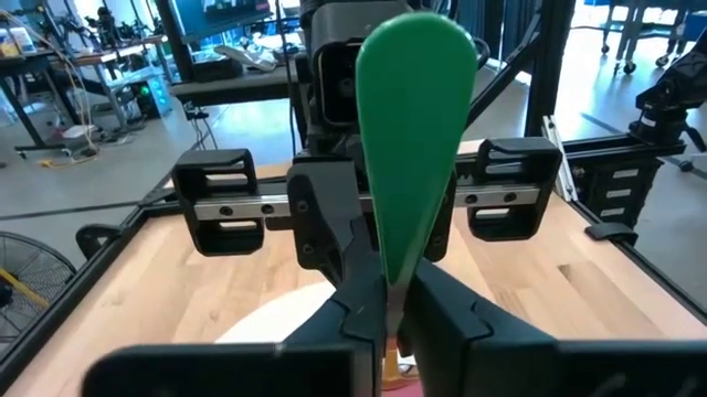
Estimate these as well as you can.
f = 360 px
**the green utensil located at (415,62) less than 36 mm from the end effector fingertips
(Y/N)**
N

